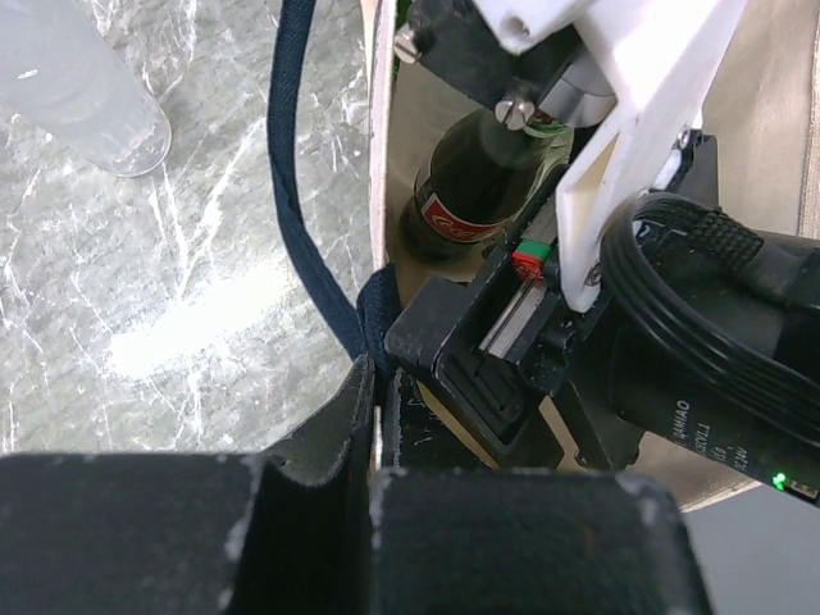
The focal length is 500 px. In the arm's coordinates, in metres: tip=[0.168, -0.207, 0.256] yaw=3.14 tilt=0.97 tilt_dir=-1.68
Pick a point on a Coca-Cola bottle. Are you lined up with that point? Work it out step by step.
Coca-Cola bottle: at (474, 185)
Where the gripper would land if lowered straight down: (354, 359)
Error right in the image ~ 0.046 m
Error up in the image ~ 0.083 m
Image right, in the arm's axes = (cos(yaw), sin(yaw)) = (cos(3.14), sin(3.14)) = (-1.000, 0.002)
Image up, in the arm's axes = (-sin(yaw), cos(yaw)) = (-0.002, -1.000)
Move = error right * image right + error up * image up = 0.046 * (-1.000, 0.002) + 0.083 * (-0.002, -1.000) = (-0.046, -0.083) m
Target = tip + move = (0.168, -0.207) + (-0.046, -0.083) = (0.122, -0.290) m
Length of the move = sqrt((-0.046)**2 + (-0.083)**2) = 0.095 m
Lined up (within 0.02 m)? 0.095 >= 0.02, so no
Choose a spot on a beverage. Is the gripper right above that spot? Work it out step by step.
Beverage: at (64, 80)
Where the gripper would land if lowered straight down: (354, 359)
Error right in the image ~ -0.157 m
Error up in the image ~ 0.144 m
Image right, in the arm's axes = (cos(yaw), sin(yaw)) = (cos(3.14), sin(3.14)) = (-1.000, 0.002)
Image up, in the arm's axes = (-sin(yaw), cos(yaw)) = (-0.002, -1.000)
Move = error right * image right + error up * image up = -0.157 * (-1.000, 0.002) + 0.144 * (-0.002, -1.000) = (0.157, -0.144) m
Target = tip + move = (0.168, -0.207) + (0.157, -0.144) = (0.325, -0.351) m
Length of the move = sqrt(0.157**2 + (-0.144)**2) = 0.213 m
Lined up (within 0.02 m)? 0.213 >= 0.02, so no
